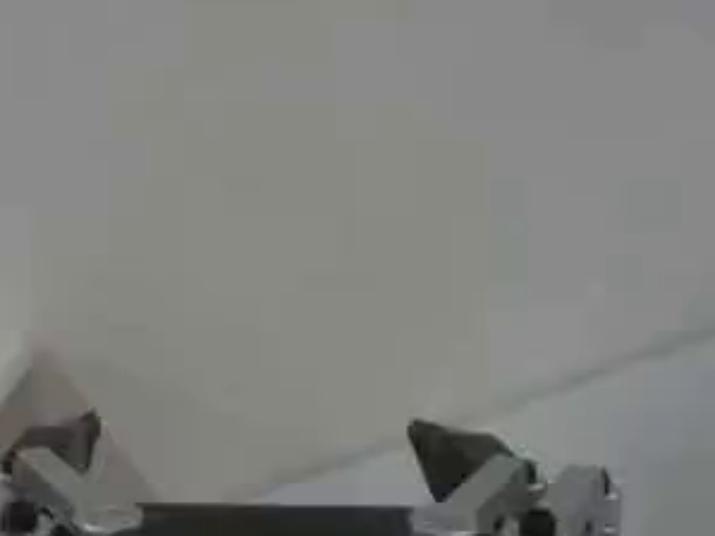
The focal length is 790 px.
how far away is the point at (527, 132) from the point at (558, 262)
Measure in cm. Don't use digits.
Answer:
eleven centimetres
How far does the camera sit from the point at (646, 183), in cm? Don't use digits.
Answer:
sixty-six centimetres
Say the depth of the point at (524, 448). Measure in cm. Don't use digits.
Answer:
sixty-four centimetres
What's the depth of the point at (558, 262) in this frame, in cm? Don't use digits.
Answer:
sixty-seven centimetres
